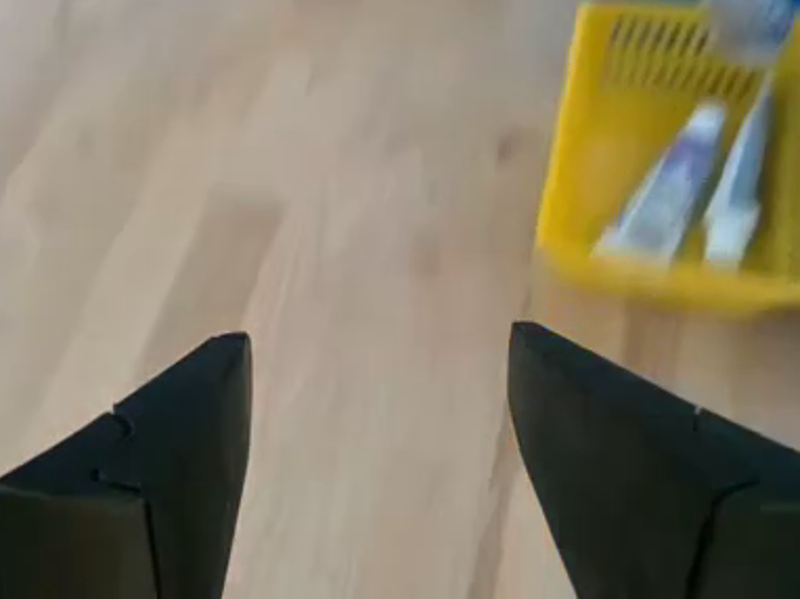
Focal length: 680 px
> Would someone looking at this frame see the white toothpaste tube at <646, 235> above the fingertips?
yes
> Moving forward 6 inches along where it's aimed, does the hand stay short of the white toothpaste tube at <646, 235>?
yes
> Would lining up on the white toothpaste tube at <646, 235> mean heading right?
yes
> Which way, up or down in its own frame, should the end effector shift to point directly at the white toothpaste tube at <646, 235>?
down
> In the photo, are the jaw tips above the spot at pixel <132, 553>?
yes
